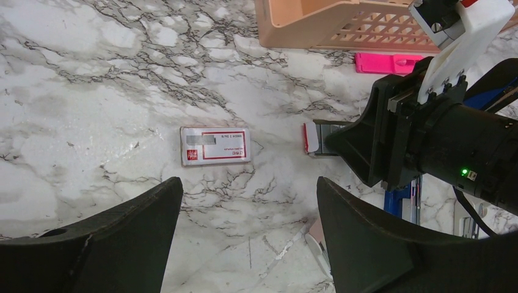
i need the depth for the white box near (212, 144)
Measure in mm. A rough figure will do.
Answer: 260 mm
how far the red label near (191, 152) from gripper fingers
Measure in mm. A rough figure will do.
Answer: 121 mm
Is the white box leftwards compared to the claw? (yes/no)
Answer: yes
